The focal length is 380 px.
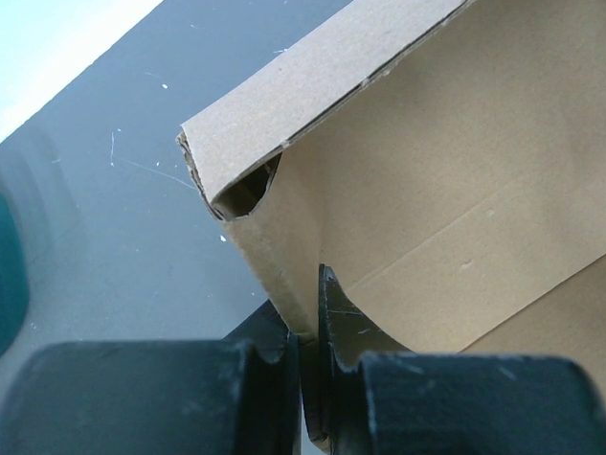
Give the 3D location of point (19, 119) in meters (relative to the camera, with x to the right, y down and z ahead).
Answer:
(-0.325, -0.124, 0.430)

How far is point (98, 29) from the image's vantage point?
431mm

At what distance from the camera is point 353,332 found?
83 millimetres

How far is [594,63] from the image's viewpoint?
159 millimetres

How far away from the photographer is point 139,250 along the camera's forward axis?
30.6 centimetres

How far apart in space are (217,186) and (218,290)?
0.209 metres

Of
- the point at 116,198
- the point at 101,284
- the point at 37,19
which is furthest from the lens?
the point at 37,19

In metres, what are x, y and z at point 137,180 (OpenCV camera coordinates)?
(-0.148, -0.042, 0.335)

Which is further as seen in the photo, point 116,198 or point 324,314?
point 116,198

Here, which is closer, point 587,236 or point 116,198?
point 587,236

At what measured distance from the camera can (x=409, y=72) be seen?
150 millimetres

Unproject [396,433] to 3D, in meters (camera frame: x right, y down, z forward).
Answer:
(0.007, 0.016, 0.029)

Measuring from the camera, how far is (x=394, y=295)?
0.177 m

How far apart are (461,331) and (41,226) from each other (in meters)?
0.372

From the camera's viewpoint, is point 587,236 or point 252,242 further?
point 587,236

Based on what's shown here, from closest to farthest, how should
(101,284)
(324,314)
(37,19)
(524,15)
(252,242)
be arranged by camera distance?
1. (252,242)
2. (324,314)
3. (524,15)
4. (101,284)
5. (37,19)

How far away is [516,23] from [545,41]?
1.5cm

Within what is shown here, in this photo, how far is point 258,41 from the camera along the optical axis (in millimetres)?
349

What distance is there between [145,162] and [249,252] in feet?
0.994

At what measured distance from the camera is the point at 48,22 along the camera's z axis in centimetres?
41.1

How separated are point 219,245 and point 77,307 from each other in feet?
0.442

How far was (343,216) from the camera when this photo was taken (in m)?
0.162

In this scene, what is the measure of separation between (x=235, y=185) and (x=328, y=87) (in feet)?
0.101
